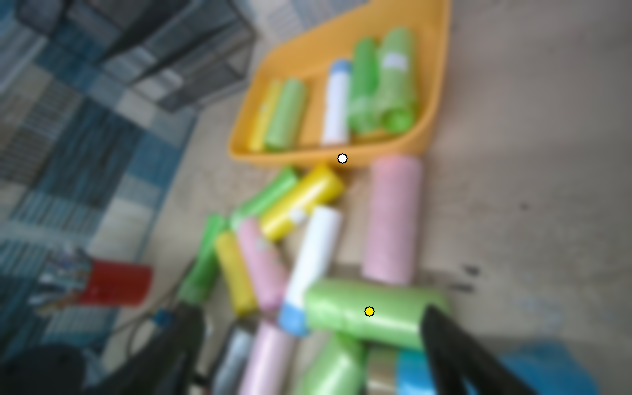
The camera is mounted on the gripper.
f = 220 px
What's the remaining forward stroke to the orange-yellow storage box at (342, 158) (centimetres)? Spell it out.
Twenty-one centimetres.
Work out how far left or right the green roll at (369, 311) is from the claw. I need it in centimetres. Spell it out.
Right five centimetres.
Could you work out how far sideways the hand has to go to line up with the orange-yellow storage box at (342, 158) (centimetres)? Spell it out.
Right four centimetres.
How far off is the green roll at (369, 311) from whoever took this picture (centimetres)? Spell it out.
Twenty-one centimetres.
